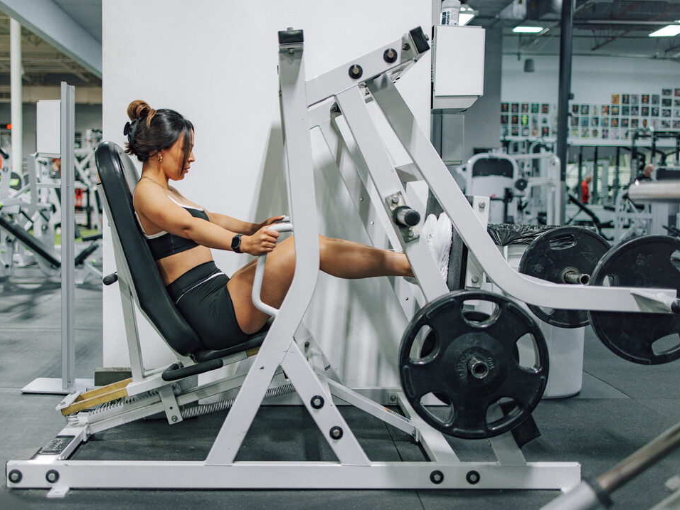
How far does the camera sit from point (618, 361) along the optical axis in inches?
117

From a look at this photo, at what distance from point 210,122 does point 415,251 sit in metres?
1.24

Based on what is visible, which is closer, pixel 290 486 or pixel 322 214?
pixel 290 486

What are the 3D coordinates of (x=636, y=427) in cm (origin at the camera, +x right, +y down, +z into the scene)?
(117, 68, 200)

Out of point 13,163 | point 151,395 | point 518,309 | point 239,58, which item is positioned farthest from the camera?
point 13,163

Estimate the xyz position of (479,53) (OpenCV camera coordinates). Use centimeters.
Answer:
(58, -84, 211)

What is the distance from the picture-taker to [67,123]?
2260 mm

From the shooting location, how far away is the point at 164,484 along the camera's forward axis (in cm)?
151

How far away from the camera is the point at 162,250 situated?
5.57 ft

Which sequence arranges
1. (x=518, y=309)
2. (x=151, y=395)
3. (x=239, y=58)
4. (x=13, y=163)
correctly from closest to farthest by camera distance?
(x=518, y=309), (x=151, y=395), (x=239, y=58), (x=13, y=163)

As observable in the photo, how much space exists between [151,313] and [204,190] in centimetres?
77

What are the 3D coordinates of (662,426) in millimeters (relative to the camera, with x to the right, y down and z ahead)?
(1279, 680, 2001)

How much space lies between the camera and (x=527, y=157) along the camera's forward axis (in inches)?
262

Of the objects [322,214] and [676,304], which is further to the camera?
[322,214]

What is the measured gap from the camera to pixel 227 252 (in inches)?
88.7

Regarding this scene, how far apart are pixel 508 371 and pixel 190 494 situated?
3.25 ft

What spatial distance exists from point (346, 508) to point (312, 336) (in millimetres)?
756

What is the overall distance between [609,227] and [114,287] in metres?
9.97

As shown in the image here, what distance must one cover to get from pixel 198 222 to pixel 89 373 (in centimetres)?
158

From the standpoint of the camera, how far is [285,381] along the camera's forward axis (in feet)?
6.88

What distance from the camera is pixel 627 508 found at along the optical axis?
1.41 m

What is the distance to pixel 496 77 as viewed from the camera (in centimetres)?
1045

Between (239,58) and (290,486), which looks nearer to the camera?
(290,486)
